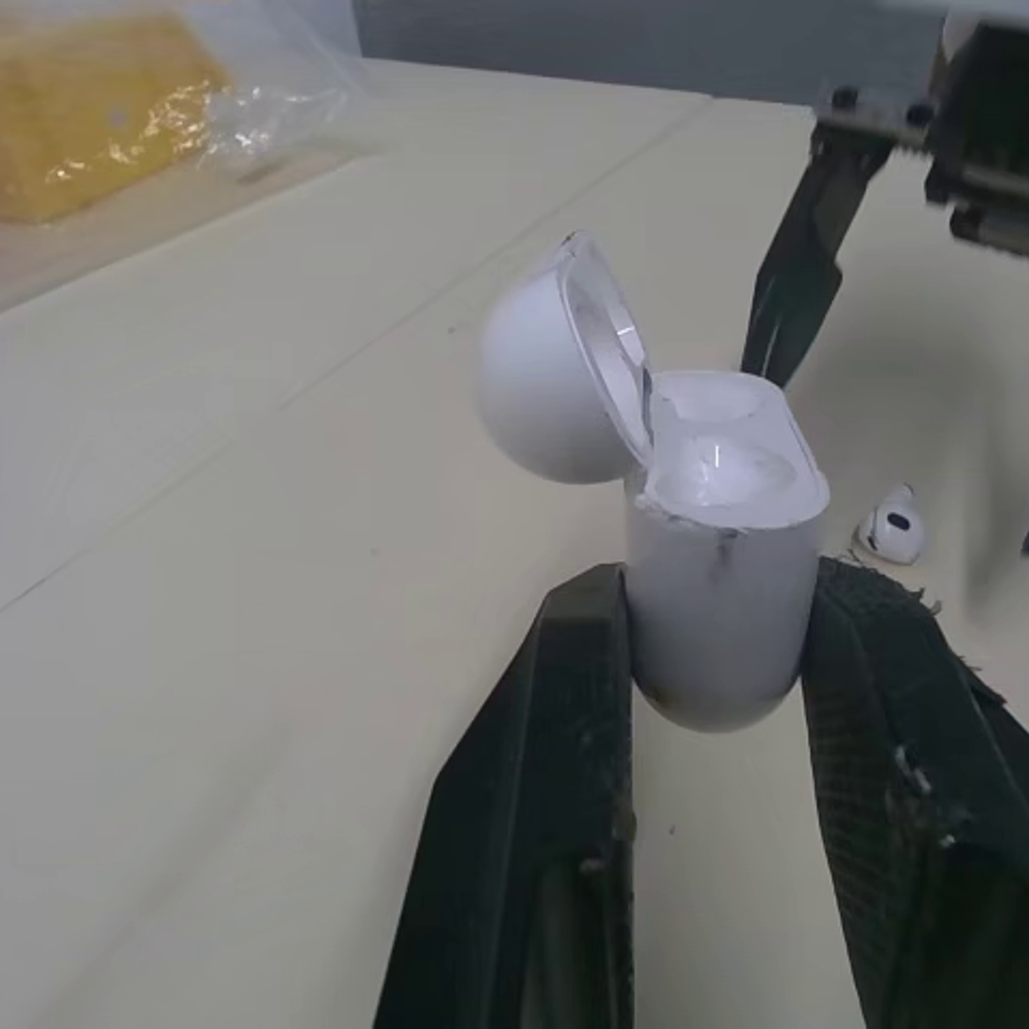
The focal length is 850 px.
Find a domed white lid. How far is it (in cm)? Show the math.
Location: (562, 363)
Endpoints: (558, 250), (568, 481)
Apparent size = √((568 − 558)² + (481 − 250)²) = 231 px
Real size ≈ 2.3 cm
Distance = focal length × real size / apparent size = 850 × 2.3 / 231 = 8.5 cm
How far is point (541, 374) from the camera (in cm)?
7.7
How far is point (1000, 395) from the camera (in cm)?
28.0
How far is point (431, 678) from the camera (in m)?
0.20
